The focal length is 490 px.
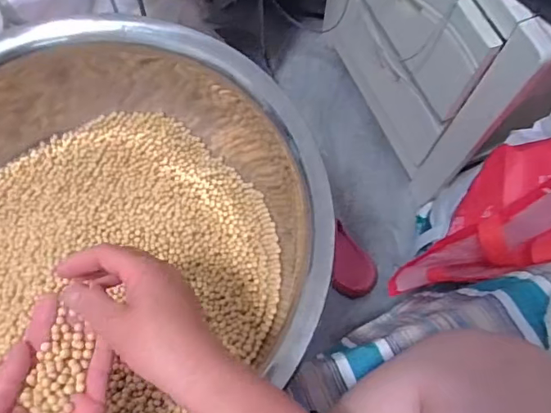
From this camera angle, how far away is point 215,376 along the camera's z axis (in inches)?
11.21

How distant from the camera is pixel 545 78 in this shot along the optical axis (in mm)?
1048

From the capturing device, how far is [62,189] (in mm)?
560

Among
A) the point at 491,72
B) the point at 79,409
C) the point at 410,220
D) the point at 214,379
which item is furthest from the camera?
the point at 410,220

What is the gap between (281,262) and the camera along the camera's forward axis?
516mm

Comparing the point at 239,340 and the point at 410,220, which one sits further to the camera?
the point at 410,220

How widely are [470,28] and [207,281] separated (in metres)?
0.506

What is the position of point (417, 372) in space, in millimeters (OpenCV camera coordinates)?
(98, 116, 342)

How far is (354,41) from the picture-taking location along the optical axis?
1032mm

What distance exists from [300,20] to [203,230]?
822mm

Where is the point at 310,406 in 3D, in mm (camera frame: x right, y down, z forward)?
(31, 179, 434)

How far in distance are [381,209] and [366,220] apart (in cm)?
4.3

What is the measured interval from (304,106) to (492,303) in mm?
789

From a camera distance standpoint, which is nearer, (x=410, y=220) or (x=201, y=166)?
(x=201, y=166)

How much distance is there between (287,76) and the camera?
120.4 centimetres

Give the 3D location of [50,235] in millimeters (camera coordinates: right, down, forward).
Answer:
(-245, 32, 520)

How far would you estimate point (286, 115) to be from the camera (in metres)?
0.492

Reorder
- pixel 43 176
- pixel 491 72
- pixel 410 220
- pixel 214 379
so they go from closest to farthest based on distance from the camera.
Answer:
pixel 214 379, pixel 43 176, pixel 491 72, pixel 410 220

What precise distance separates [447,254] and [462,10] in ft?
1.128

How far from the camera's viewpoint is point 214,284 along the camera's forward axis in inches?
20.53

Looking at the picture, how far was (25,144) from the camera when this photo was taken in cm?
59.0

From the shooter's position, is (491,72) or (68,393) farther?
(491,72)

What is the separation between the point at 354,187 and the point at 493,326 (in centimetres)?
65.0
